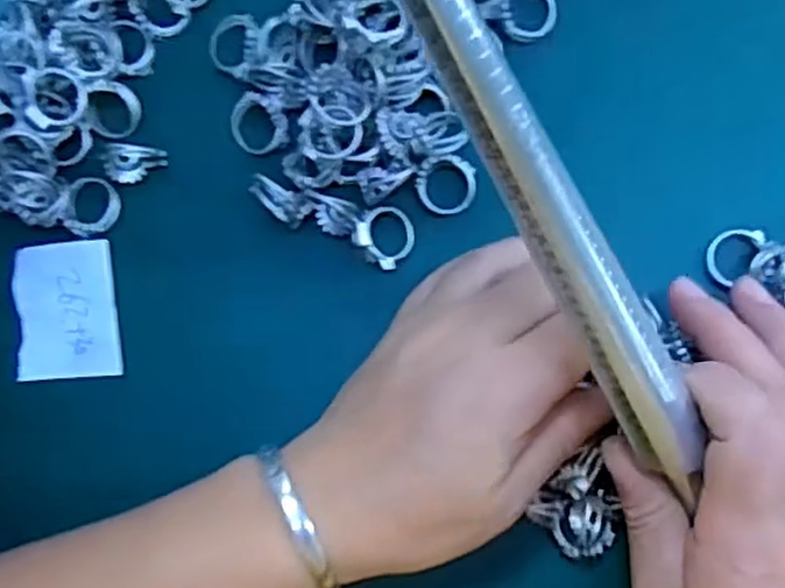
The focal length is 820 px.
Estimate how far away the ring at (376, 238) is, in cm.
30.5
